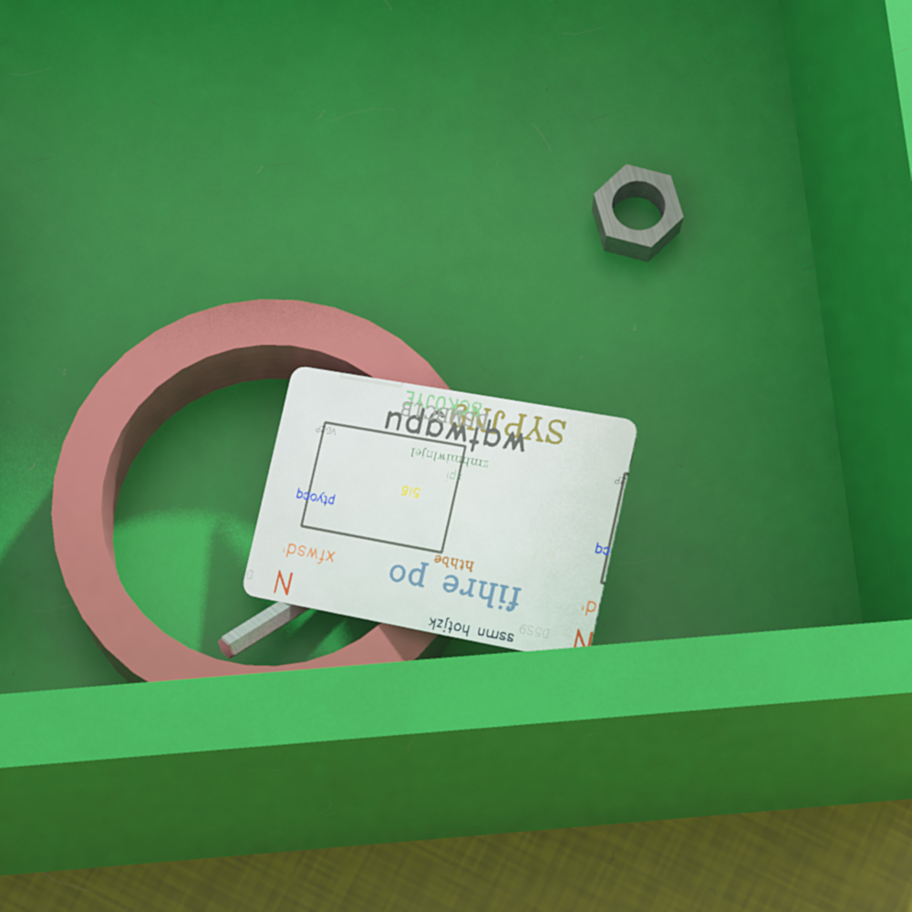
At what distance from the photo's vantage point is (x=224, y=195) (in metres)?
0.67

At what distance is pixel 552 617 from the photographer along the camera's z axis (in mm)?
594

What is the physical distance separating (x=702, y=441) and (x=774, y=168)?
7.3 cm

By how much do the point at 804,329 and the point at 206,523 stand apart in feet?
0.49

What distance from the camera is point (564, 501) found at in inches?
23.53

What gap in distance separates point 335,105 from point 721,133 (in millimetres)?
96

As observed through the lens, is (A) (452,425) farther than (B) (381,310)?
No

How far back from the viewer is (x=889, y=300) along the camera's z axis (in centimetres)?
57.4

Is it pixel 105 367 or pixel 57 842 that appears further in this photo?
pixel 105 367

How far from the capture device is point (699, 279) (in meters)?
0.66

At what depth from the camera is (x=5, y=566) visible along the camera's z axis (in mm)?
638

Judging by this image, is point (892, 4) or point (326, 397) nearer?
point (892, 4)

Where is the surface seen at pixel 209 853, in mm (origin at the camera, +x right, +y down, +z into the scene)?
(-56, 89, 614)

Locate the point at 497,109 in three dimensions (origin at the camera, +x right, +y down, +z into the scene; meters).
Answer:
(0.010, -0.085, 0.674)

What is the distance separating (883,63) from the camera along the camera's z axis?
1.841ft

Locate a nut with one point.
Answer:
[644, 189]

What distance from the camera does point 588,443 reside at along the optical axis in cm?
59.8

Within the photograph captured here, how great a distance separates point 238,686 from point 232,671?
0.316 ft
